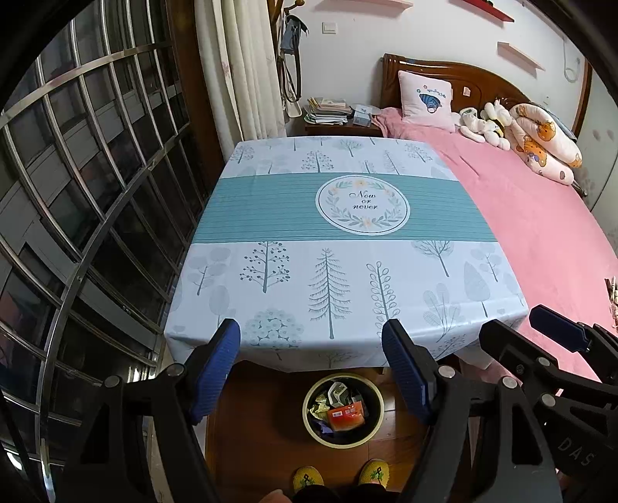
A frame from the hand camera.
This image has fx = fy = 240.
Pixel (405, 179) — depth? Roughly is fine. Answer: 0.54 metres.
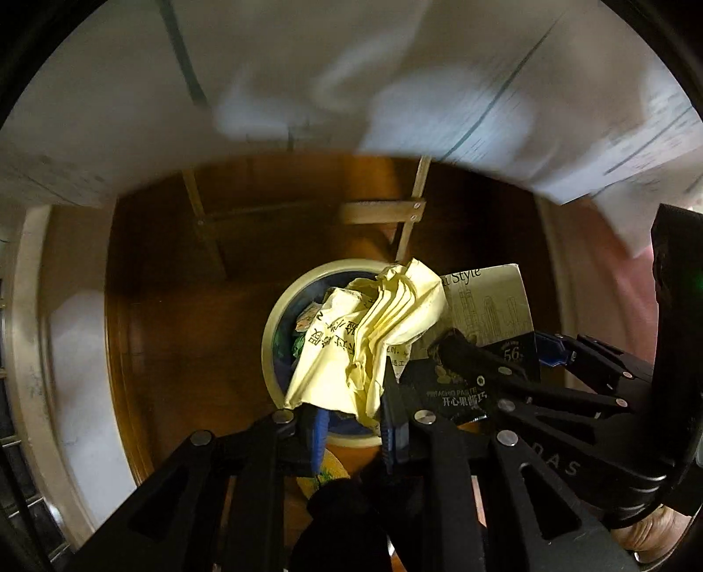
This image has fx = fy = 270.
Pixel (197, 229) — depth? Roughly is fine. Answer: 0.39 metres.
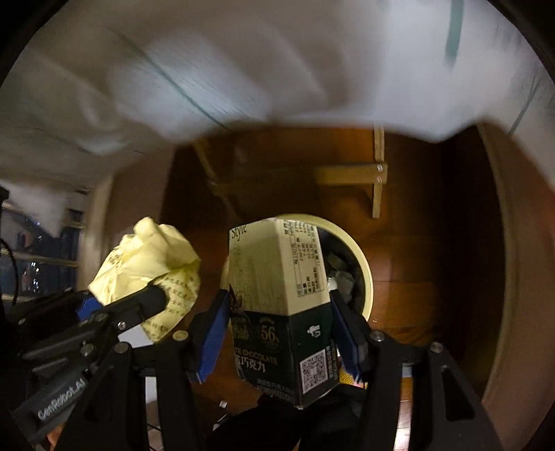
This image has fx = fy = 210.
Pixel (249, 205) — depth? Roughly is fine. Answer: 0.64 metres.
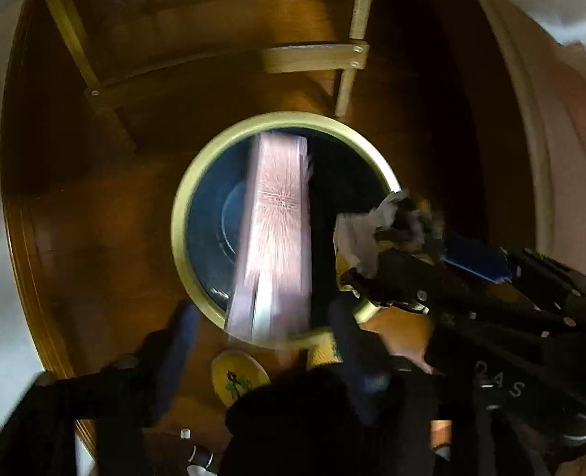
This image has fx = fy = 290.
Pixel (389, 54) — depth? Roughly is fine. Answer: 0.51 metres.
